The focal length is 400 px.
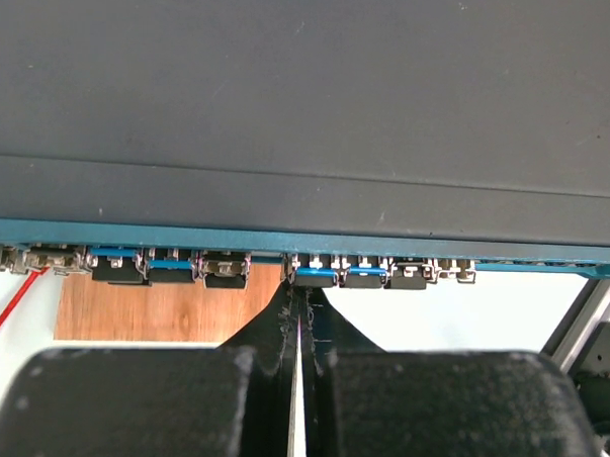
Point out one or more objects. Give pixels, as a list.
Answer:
- red wire (7, 310)

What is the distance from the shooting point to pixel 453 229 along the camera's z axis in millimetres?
114

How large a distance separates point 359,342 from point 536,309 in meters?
0.47

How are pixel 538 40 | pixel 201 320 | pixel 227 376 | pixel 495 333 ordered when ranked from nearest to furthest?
pixel 227 376, pixel 538 40, pixel 201 320, pixel 495 333

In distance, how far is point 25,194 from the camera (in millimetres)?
97

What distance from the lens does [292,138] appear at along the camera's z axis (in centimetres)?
11.2

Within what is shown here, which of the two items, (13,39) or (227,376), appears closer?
(227,376)

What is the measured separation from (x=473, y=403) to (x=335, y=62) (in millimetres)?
108

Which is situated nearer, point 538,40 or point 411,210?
point 411,210

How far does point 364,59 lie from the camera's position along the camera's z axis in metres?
0.12

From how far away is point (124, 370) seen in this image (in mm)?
33

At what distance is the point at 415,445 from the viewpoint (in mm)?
30

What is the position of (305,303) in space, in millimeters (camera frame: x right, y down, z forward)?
(0, 21, 110)

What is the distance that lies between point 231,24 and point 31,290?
0.36m

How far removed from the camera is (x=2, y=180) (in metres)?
0.10

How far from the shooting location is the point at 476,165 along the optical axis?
12.0cm

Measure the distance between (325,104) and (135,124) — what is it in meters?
0.05

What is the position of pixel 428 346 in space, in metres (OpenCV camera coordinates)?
(0.135, 0.129, 0.430)
